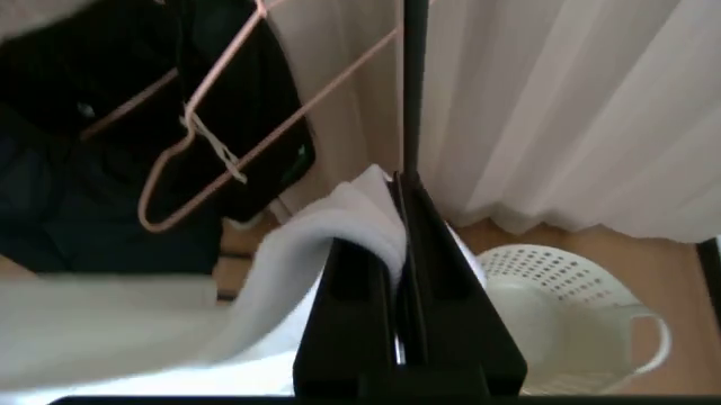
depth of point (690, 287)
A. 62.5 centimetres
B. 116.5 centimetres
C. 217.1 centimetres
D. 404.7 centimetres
B
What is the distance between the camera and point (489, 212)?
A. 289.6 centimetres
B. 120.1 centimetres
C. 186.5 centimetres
B
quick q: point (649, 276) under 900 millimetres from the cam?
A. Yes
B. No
B
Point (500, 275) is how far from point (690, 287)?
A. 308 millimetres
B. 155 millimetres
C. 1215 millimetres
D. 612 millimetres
D
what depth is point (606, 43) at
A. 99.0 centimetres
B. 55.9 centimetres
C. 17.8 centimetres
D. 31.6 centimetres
B
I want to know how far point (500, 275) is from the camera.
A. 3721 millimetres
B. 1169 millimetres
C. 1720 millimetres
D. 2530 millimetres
B
